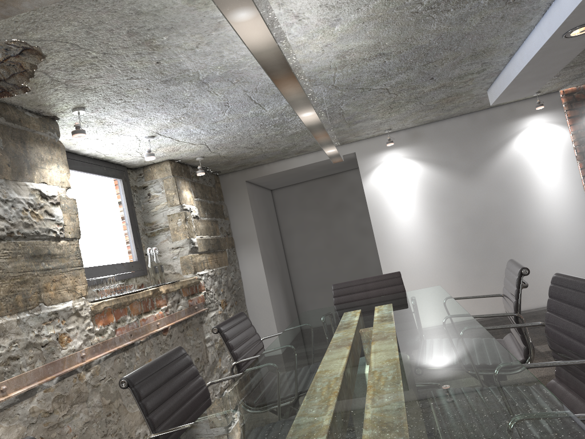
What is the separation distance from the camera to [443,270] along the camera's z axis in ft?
17.8

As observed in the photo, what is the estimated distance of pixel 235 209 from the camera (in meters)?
5.84

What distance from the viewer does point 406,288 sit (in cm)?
548

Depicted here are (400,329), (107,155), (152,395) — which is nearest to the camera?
(152,395)

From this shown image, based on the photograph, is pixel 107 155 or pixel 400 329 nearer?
pixel 400 329

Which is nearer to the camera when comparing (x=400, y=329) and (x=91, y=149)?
(x=400, y=329)

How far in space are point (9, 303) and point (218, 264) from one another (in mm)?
2910

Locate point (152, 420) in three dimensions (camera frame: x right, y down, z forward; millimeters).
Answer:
(-452, 650, 1639)

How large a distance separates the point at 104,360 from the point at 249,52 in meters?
1.86

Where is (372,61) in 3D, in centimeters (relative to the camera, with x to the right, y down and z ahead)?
(49, -97, 311)

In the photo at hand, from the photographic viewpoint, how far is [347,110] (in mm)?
4154

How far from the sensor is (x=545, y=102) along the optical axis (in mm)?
5276

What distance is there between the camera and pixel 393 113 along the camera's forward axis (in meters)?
4.64

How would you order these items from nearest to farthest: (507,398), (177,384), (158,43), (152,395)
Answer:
1. (507,398)
2. (152,395)
3. (177,384)
4. (158,43)

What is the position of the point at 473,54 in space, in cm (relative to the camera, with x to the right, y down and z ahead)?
(122, -111, 341)

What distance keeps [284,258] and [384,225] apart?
1906mm

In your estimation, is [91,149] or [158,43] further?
[91,149]

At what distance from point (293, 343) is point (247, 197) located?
363 centimetres

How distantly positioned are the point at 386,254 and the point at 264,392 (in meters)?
4.09

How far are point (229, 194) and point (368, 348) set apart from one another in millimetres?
4169

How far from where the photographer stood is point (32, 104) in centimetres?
264

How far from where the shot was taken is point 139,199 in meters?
4.55

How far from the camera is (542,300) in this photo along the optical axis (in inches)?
206
